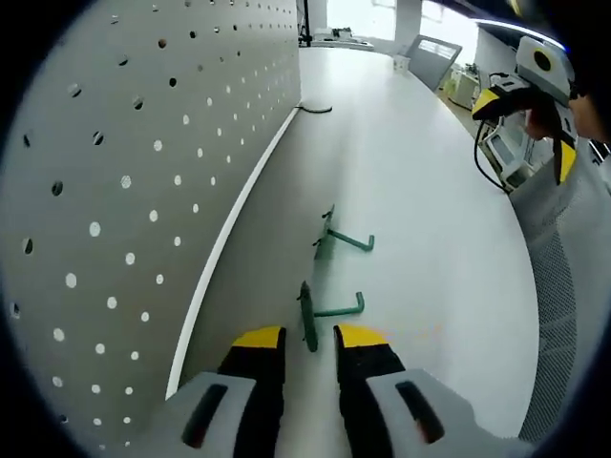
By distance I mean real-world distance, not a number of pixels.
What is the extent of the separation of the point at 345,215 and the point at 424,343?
0.409 ft

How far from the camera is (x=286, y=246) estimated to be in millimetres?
158

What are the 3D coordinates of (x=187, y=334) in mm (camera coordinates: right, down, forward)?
(-88, 74, 115)

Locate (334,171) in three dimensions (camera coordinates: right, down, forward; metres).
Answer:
(0.028, -0.065, 0.205)

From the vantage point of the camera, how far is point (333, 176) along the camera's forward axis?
0.659 ft

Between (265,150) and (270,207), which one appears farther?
(265,150)

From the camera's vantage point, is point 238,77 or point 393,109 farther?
point 393,109

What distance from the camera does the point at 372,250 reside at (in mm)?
154

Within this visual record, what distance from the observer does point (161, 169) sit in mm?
82

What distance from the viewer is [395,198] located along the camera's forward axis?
0.599ft

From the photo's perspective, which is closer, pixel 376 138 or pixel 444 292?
pixel 444 292

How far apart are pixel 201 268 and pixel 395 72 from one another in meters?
0.917

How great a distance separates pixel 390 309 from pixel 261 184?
0.164m

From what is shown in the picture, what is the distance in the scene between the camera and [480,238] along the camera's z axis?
0.155 metres

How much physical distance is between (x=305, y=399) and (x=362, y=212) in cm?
15.5

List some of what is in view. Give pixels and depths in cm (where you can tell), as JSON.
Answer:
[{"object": "smooth white tabletop", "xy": [430, 210], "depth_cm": 17.5}, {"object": "perforated pegboard", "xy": [124, 172]}]

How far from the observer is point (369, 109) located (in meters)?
0.303

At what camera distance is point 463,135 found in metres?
0.278
